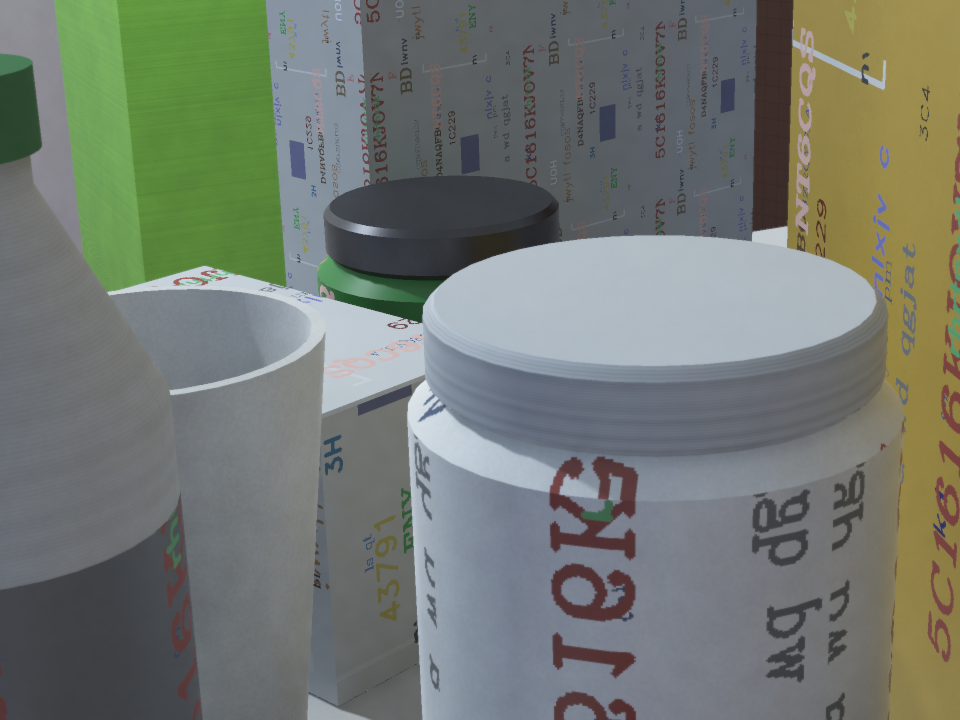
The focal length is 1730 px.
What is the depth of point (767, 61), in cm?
339.7
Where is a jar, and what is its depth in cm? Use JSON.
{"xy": [655, 486], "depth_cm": 26.5}
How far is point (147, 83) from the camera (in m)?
1.91
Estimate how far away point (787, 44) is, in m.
3.35
